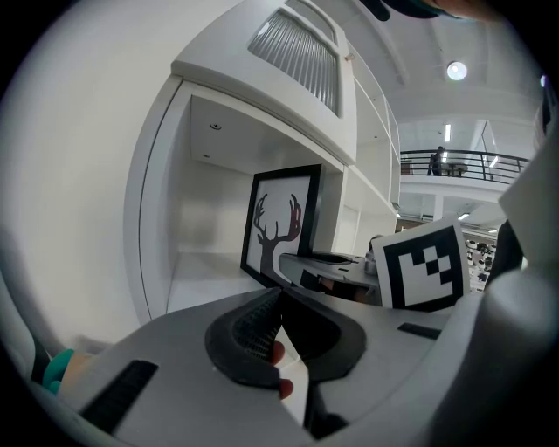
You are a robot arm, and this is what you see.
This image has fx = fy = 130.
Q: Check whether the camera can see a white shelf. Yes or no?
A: yes
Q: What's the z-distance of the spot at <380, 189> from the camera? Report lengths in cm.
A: 49.4 centimetres
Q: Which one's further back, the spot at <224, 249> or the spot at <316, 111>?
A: the spot at <224, 249>
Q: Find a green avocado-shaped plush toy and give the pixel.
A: not visible
